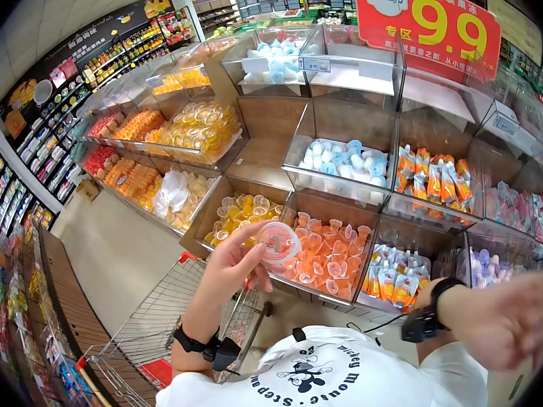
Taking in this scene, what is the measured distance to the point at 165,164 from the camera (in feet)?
3.680

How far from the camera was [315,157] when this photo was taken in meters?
0.669

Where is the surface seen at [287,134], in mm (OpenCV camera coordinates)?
(65, -287, 835)

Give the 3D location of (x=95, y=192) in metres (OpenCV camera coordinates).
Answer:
(-2.678, -0.143, 2.325)

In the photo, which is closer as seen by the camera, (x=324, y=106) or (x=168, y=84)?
(x=324, y=106)

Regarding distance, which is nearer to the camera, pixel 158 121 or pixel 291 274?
pixel 291 274

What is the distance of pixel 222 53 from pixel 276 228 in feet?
2.153

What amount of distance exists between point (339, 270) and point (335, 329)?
241 millimetres

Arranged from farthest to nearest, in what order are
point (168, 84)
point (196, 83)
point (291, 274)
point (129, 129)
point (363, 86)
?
point (129, 129), point (168, 84), point (196, 83), point (291, 274), point (363, 86)

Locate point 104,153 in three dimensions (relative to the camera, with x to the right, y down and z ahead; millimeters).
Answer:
(-1445, -423, 1340)

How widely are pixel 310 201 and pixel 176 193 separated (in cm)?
57.6

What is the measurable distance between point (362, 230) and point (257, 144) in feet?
1.852

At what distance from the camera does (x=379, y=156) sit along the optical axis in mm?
615

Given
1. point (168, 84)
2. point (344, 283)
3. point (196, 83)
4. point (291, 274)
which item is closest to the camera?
point (344, 283)

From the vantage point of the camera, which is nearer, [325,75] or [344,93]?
[325,75]

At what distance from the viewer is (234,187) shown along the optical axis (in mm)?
909

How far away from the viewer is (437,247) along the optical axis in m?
0.623

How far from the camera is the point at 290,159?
2.283 ft

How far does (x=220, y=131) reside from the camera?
784mm

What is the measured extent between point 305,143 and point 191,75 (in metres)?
0.598

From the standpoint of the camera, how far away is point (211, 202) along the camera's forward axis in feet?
2.654

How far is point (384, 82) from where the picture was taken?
0.491 metres

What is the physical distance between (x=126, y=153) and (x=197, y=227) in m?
1.173
